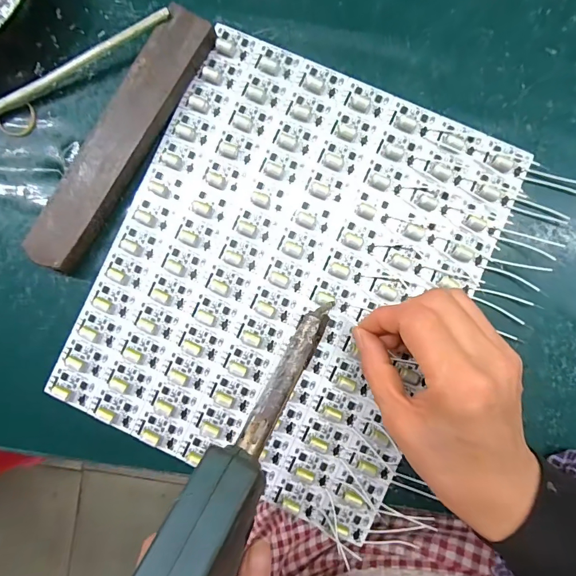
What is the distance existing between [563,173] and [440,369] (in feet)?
0.592

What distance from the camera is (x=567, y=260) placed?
25.1 cm

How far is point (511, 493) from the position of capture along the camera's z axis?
0.187 metres

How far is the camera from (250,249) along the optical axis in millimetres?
263

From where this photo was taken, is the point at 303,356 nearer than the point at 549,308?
Yes

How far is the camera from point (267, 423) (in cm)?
18.0

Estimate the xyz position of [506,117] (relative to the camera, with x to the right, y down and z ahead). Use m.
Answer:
(0.152, -0.119, 0.263)

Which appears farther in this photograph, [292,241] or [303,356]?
[292,241]

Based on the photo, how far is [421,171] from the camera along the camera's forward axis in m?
0.261

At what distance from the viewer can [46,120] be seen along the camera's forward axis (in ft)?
0.909

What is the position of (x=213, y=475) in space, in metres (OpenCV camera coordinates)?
(-0.031, 0.079, 0.159)

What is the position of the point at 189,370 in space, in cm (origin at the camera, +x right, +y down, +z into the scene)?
(-6.8, 5.7, 26.2)

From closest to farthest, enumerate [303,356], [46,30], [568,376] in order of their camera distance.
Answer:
[303,356] → [568,376] → [46,30]

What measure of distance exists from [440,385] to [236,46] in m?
0.260

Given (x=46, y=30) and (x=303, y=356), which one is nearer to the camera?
(x=303, y=356)

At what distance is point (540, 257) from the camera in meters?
0.251

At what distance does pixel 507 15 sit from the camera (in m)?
0.264

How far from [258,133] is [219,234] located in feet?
0.251

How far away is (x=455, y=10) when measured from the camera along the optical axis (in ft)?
0.867

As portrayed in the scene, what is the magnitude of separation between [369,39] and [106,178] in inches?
8.13

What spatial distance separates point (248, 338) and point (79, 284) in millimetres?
129

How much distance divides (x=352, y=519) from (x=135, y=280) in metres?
0.221

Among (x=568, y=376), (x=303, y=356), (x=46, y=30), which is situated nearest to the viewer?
(x=303, y=356)
